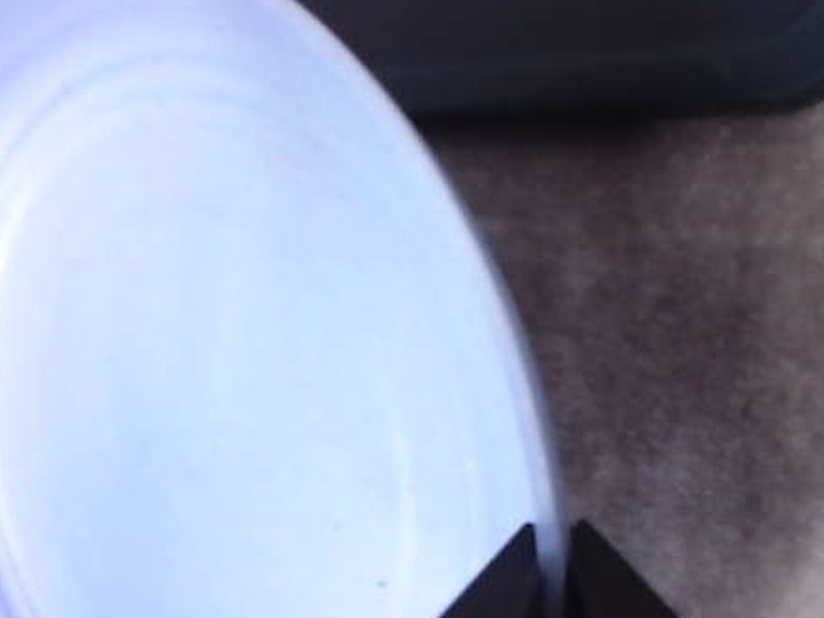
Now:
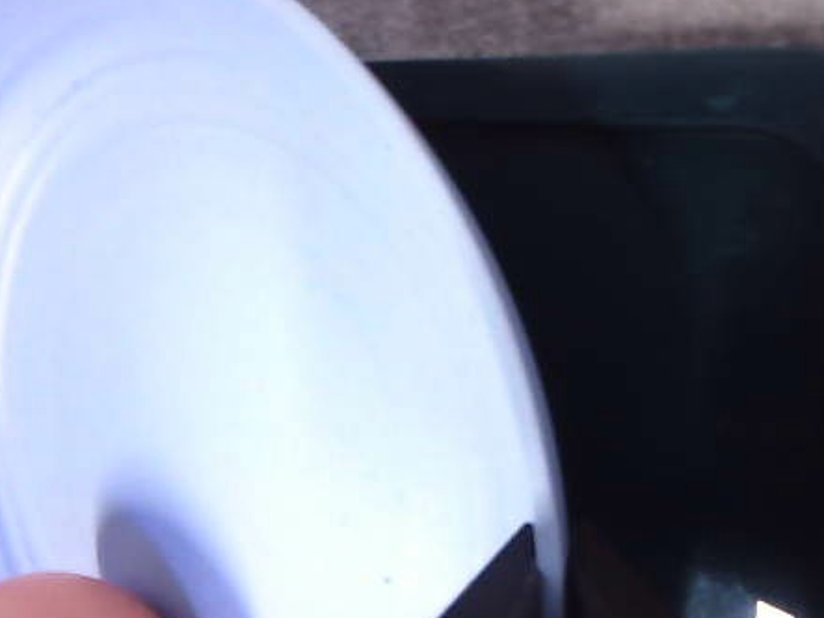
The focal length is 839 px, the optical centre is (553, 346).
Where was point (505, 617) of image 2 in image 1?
on the gripper
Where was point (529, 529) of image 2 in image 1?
on the gripper
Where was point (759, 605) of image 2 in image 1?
out of view
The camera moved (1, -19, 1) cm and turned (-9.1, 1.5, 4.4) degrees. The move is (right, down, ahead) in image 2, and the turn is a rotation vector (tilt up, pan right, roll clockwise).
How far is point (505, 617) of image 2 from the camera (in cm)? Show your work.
Match in image 1: it moves with the camera, so can't triangulate
Depth by eye: about 9.2 cm
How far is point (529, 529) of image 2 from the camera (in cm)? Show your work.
Match in image 1: it moves with the camera, so can't triangulate
Depth by eye: about 12.0 cm
